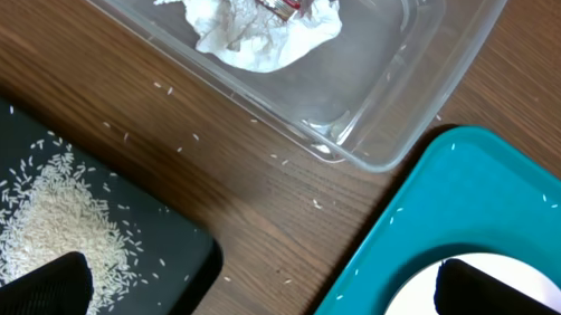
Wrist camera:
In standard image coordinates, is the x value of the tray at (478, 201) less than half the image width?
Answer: no
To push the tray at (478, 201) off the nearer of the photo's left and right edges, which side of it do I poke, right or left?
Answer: left
